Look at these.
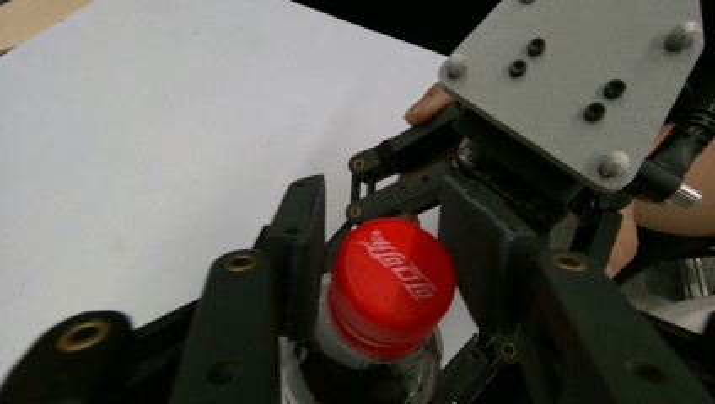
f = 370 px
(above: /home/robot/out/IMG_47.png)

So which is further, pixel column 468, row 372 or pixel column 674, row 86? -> pixel column 468, row 372
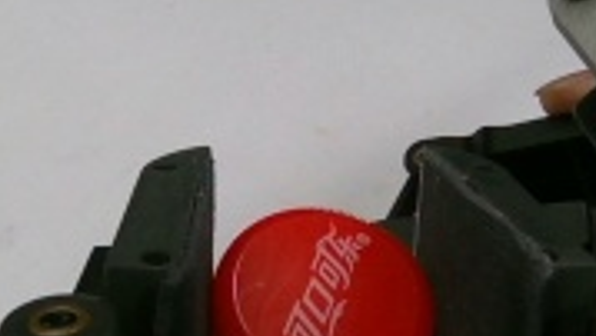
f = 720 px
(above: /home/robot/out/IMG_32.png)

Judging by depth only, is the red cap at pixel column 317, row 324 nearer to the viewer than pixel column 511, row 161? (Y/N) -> Y
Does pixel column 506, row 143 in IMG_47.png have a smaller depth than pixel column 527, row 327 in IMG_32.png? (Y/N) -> N
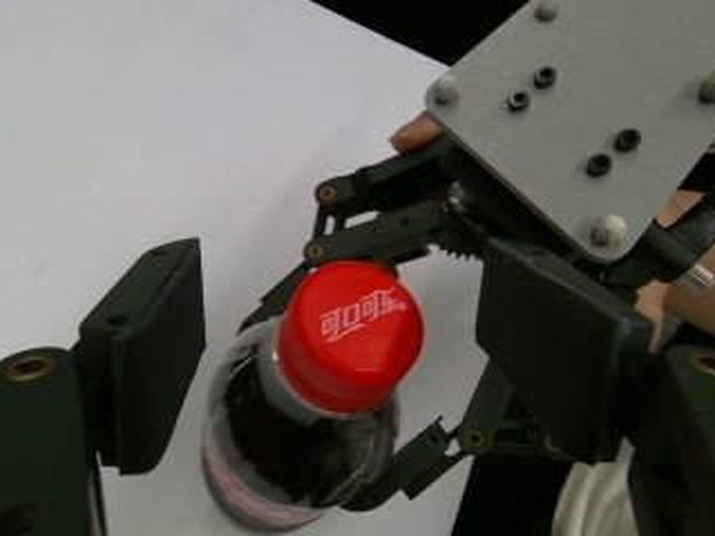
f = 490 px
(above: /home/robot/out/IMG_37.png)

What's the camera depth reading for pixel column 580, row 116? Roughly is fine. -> around 11 cm
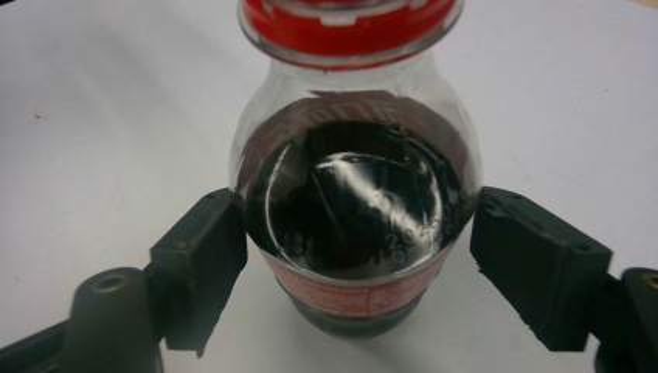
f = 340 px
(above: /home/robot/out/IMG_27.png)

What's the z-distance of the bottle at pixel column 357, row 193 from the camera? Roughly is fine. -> around 7 cm
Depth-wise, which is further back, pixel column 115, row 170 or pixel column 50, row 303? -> pixel column 115, row 170
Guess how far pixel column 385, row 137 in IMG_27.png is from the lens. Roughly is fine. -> around 7 cm
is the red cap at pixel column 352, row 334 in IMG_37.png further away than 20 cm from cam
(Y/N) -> N
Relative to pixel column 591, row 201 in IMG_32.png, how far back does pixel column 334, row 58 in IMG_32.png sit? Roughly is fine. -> around 24 cm
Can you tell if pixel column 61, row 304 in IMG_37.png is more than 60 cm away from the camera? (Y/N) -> N
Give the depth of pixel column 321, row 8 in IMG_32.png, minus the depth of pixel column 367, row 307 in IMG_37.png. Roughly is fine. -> 30 cm
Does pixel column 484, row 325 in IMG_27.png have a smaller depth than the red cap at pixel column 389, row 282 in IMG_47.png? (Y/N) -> N
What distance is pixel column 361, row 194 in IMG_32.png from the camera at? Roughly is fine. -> around 34 cm
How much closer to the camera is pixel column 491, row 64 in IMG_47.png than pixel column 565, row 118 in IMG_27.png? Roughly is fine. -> 11 cm
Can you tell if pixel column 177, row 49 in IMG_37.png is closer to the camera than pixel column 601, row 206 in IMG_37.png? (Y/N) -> N
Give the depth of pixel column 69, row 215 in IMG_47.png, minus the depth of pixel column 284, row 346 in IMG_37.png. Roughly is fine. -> 16 cm
